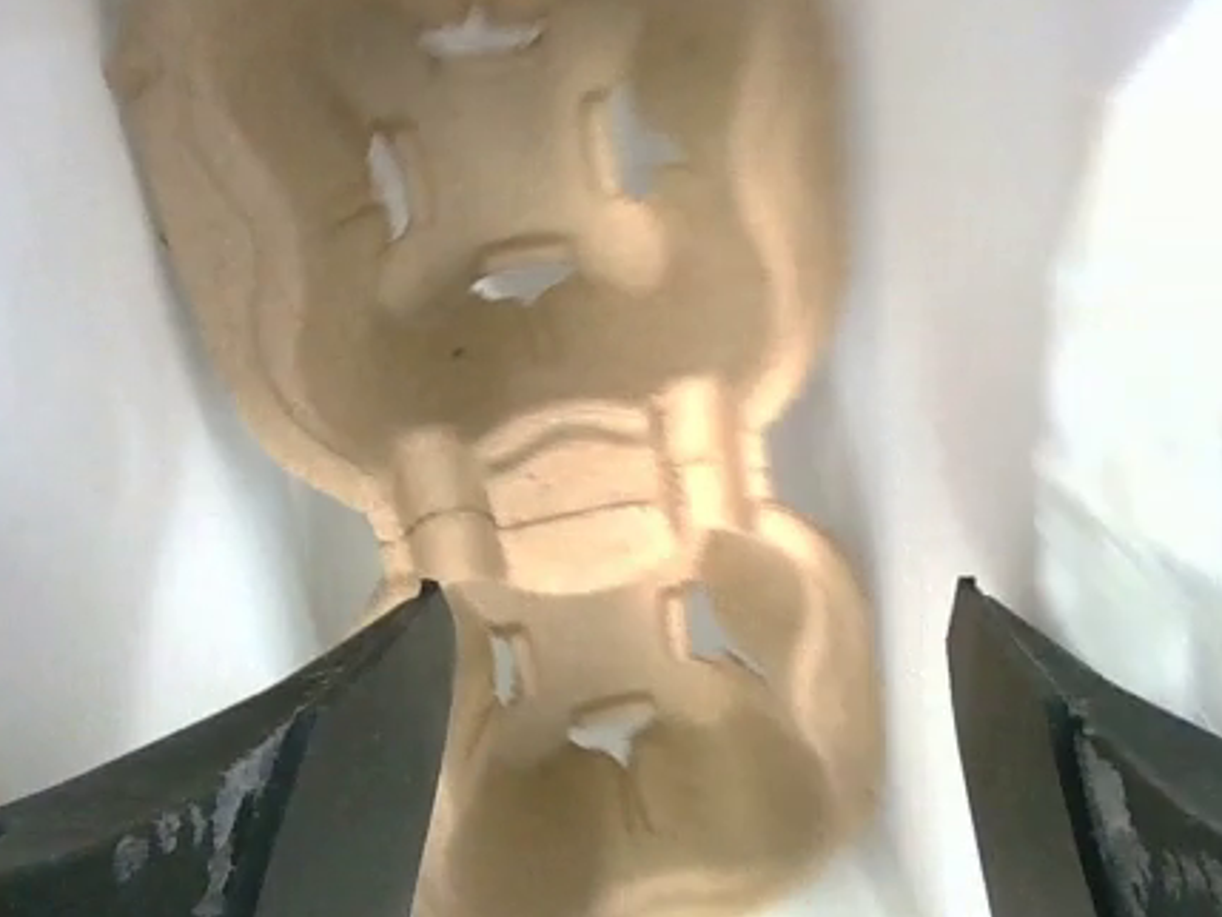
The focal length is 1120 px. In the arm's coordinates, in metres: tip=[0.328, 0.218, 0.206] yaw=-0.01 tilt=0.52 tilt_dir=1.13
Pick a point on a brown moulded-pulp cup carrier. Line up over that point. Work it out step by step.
Brown moulded-pulp cup carrier: pixel (539, 354)
Spot straight below the gripper: (635, 456)
Gap right in the image ~ -0.014 m
Gap up in the image ~ 0.015 m
Image right, in the arm's axes = (cos(yaw), sin(yaw)) = (cos(-0.01), sin(-0.01)) = (1.000, -0.010)
Image up, in the arm's axes = (-sin(yaw), cos(yaw)) = (0.010, 1.000)
Move = gap right * image right + gap up * image up = -0.014 * (1.000, -0.010) + 0.015 * (0.010, 1.000) = (-0.014, 0.015) m
Target = tip + move = (0.328, 0.218) + (-0.014, 0.015) = (0.314, 0.233) m
Distance to move = sqrt((-0.014)**2 + 0.015**2) = 0.021 m
Lined up to begin with (within 0.02 m)? 0.021 >= 0.02, so no
